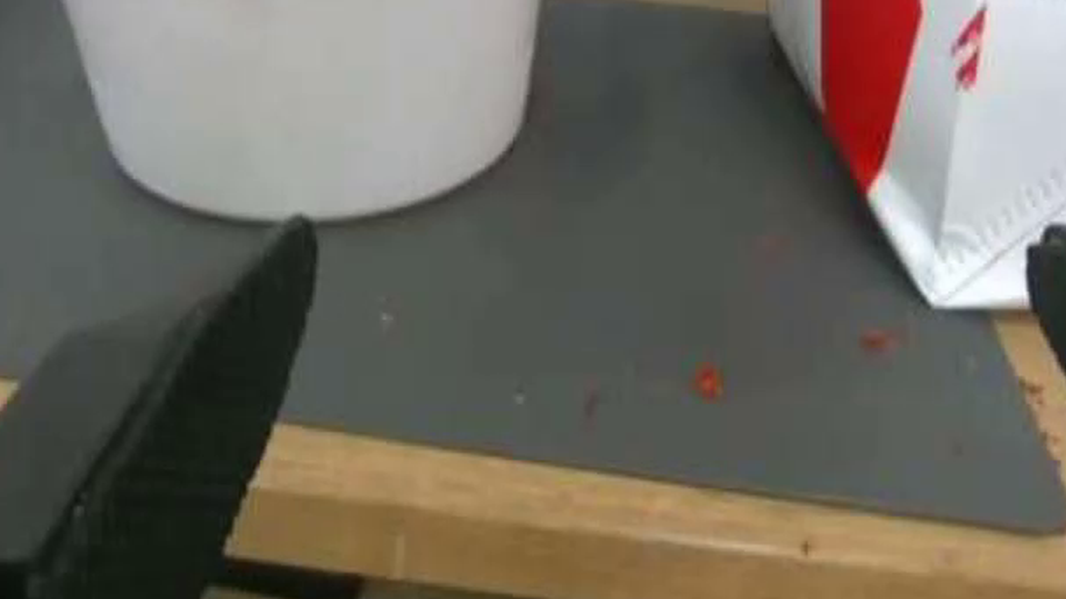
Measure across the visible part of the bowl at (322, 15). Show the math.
Actual size ≈ 17.9 cm
Opposite edges: (67, 15), (536, 15)
Size in pixels = 536 - 67 = 469 px
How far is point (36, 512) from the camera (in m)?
0.066
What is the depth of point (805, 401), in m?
0.279
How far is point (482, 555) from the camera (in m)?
0.237
